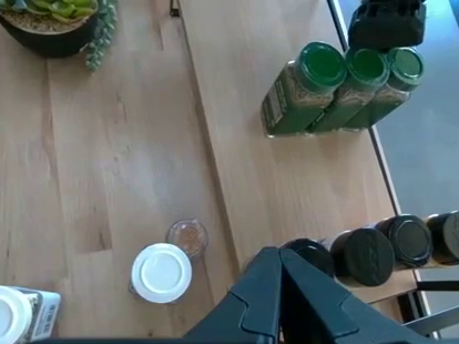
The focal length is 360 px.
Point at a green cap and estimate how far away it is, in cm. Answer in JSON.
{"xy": [320, 71], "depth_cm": 30.4}
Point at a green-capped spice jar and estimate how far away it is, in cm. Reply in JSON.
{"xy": [298, 98], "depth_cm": 32.2}
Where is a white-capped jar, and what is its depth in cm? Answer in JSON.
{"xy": [2, 316], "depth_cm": 23.5}
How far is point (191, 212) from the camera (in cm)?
39.6
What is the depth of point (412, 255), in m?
0.285
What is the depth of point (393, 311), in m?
0.432
